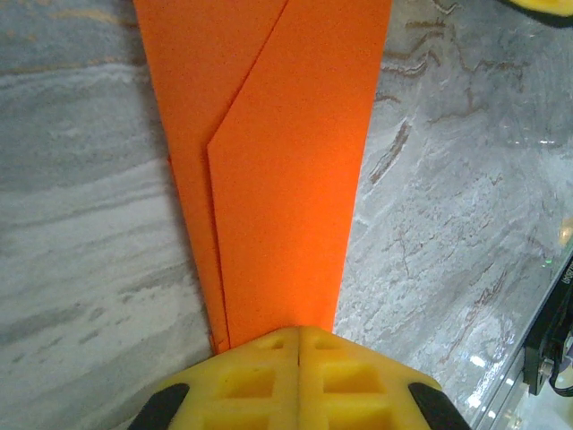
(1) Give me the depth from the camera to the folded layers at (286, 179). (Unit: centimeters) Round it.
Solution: 8 cm.
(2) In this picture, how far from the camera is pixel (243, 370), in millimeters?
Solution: 71 mm.
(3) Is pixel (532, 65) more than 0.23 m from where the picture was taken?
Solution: No.
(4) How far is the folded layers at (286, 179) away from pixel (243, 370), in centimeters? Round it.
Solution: 4 cm.
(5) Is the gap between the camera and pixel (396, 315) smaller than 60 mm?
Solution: No.
